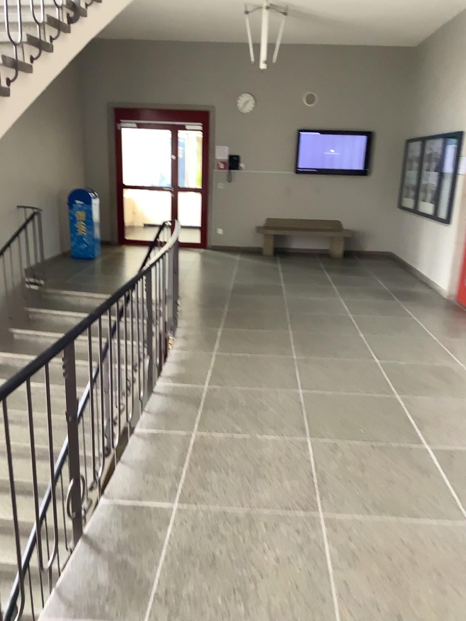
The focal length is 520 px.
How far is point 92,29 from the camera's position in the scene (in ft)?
12.9

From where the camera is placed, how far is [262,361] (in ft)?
13.9

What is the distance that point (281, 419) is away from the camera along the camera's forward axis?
3.30 meters

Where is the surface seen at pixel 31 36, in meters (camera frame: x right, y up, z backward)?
(-1.20, 1.61, -3.09)

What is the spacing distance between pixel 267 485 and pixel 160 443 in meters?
0.71

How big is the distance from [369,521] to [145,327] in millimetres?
1797

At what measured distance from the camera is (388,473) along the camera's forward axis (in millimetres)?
2762

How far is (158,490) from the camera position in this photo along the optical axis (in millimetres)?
2566

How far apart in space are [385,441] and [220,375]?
1.36 metres

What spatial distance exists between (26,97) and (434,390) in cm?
339

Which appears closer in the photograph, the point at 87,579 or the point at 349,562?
the point at 87,579

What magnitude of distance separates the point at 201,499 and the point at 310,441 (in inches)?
32.8

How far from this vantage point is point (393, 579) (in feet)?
6.70

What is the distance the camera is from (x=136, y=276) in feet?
10.6

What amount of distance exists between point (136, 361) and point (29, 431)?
1.44 metres

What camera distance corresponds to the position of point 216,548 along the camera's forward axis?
219 centimetres

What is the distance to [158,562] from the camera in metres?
2.10

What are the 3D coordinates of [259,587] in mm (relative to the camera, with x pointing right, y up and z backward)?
(107, -1099, -1998)

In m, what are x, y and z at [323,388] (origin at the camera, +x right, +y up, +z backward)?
(0.67, -0.62, -3.78)

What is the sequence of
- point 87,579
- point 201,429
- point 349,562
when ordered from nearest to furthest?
point 87,579 < point 349,562 < point 201,429

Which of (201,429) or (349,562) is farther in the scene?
(201,429)

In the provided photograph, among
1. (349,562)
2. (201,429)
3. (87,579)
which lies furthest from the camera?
(201,429)

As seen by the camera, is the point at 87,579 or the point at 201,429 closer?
the point at 87,579
